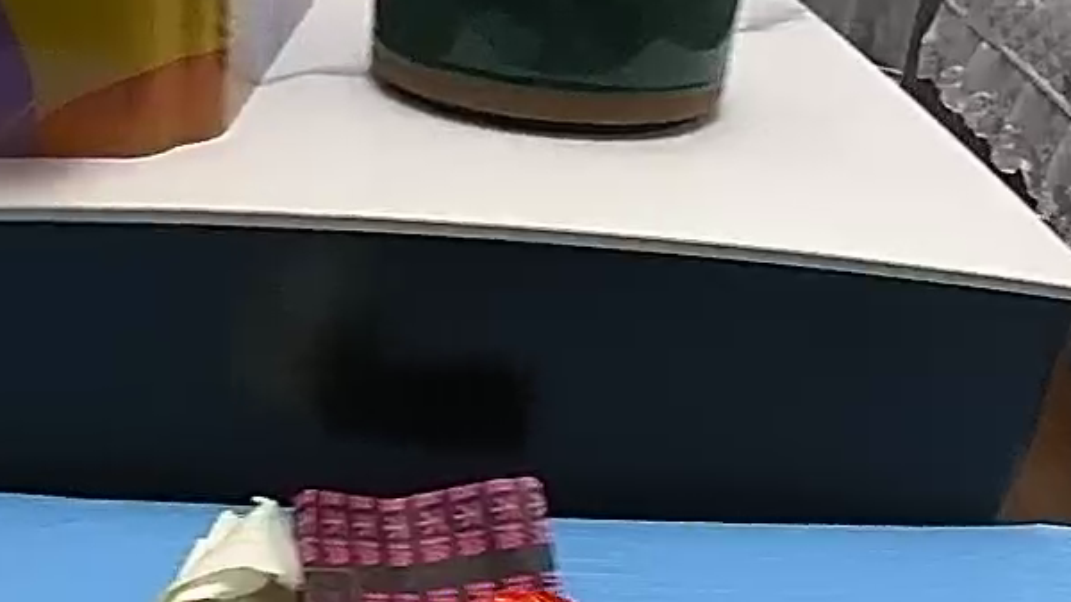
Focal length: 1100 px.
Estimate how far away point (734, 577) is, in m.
0.35
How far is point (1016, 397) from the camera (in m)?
0.36
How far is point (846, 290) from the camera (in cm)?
32.8
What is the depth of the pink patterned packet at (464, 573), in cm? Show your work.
Real span ≈ 7.2 cm
Edge pixels: (301, 583), (556, 568)
Span in pixels = sqrt((556 - 301)^2 + (583 - 568)^2) = 255 px
Depth = focal length * real span / span in pixels = 1100 * 7.2 / 255 = 31.1 cm
